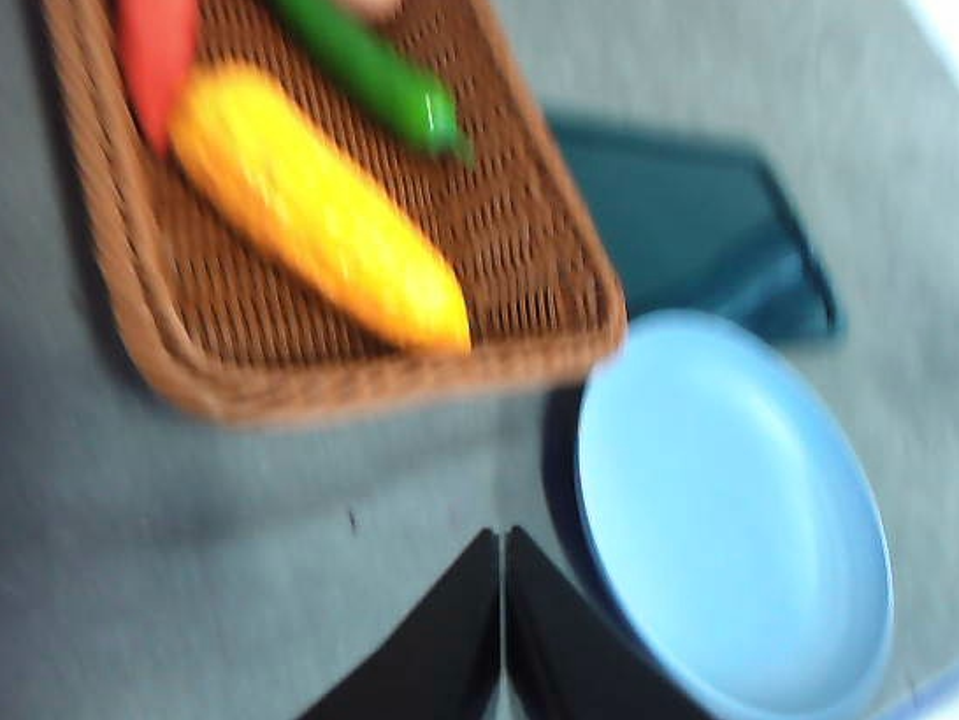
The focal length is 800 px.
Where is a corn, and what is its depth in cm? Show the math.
Location: (250, 150)
Edge pixels: (281, 261), (368, 174)
Apparent size = sqrt((368 - 281)^2 + (261 - 174)^2) = 123 px
Actual size: about 4.7 cm
Distance = focal length * actual size / apparent size = 800 * 4.7 / 123 = 30.6 cm
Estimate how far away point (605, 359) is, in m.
0.319
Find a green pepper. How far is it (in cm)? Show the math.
Location: (397, 92)
Edge pixels: (332, 77), (373, 33)
Apparent size = sqrt((373 - 332)^2 + (77 - 33)^2) = 60 px
Actual size: about 2.8 cm
Distance = focal length * actual size / apparent size = 800 * 2.8 / 60 = 37.3 cm
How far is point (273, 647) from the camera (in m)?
0.266
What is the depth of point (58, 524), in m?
0.249
